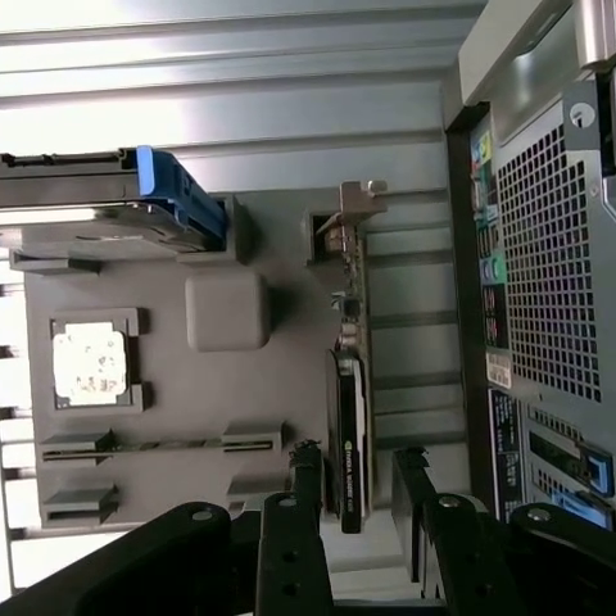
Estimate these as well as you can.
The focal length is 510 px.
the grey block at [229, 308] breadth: 0.030 m.
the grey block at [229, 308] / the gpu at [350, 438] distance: 0.104 m.
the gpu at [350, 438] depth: 0.249 m.
